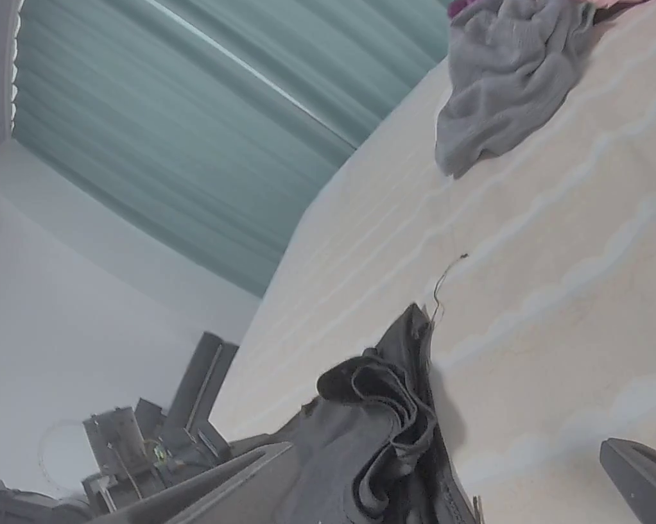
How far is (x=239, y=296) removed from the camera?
2.83m

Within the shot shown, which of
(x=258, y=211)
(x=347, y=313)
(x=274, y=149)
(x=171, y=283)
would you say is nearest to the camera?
(x=347, y=313)

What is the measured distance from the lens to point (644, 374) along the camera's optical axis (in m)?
0.09

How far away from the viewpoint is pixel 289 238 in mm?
2323

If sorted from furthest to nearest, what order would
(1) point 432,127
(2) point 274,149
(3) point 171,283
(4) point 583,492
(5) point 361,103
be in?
(3) point 171,283, (2) point 274,149, (5) point 361,103, (1) point 432,127, (4) point 583,492

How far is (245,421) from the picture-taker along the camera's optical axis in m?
0.62

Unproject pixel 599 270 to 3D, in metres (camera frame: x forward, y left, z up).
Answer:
(0.131, -0.136, -0.003)

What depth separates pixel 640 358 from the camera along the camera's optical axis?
9.2 centimetres

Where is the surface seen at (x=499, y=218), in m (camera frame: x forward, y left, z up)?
(0.237, -0.132, 0.037)

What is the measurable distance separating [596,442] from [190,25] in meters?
2.04

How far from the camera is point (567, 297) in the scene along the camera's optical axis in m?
0.14

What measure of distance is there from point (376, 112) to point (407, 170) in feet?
3.85

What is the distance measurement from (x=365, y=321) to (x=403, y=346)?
0.13 m

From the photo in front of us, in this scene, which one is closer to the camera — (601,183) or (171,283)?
(601,183)

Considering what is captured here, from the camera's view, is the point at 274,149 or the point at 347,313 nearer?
the point at 347,313

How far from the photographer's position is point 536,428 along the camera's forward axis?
0.12 m

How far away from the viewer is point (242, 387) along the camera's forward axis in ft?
2.62

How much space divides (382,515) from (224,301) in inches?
107.47

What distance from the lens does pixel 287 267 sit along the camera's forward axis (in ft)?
3.80

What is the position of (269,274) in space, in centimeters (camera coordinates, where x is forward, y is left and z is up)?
(266.1, 45.1, -9.6)

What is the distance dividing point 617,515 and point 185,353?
2818 millimetres

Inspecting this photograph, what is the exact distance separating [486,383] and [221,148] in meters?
2.07

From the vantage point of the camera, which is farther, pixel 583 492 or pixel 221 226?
pixel 221 226
